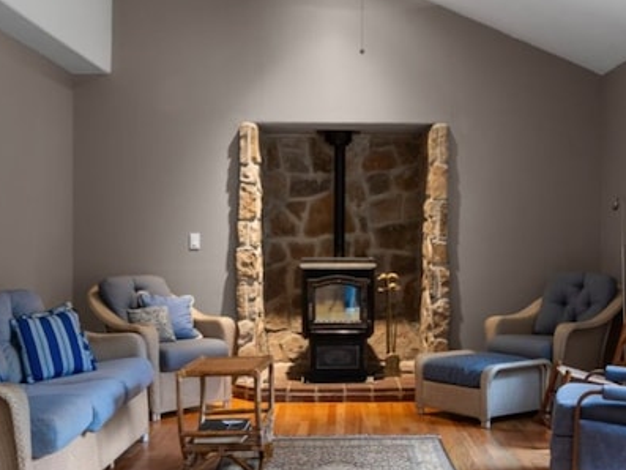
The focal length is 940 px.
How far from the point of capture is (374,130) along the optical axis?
7538 millimetres

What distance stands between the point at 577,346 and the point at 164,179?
10.7ft

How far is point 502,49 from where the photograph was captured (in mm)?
7212

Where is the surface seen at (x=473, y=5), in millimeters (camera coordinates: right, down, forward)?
(1195, -1703, 6843)

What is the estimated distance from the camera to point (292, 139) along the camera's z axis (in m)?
7.80

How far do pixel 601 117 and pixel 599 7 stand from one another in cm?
160

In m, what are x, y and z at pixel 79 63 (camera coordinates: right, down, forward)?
(-1.67, -1.22, 6.66)

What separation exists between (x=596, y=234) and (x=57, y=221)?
4.10 meters

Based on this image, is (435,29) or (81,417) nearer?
(81,417)

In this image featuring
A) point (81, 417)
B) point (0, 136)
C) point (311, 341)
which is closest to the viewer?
point (81, 417)

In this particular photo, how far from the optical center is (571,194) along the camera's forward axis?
23.9 feet

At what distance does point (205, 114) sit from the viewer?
717 centimetres

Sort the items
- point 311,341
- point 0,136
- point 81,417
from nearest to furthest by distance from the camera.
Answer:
point 81,417 → point 0,136 → point 311,341

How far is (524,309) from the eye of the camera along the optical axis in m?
7.21

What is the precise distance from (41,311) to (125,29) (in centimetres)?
276

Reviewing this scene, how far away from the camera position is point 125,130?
23.5ft

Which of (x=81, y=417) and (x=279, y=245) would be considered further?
(x=279, y=245)

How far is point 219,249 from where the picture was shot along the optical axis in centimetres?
720

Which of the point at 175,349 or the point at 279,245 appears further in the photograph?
the point at 279,245

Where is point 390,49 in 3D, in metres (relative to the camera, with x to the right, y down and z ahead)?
(0.60, -1.44, 7.19)

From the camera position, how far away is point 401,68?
23.6ft

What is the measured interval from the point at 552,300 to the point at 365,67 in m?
2.26

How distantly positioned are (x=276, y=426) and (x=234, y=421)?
121cm
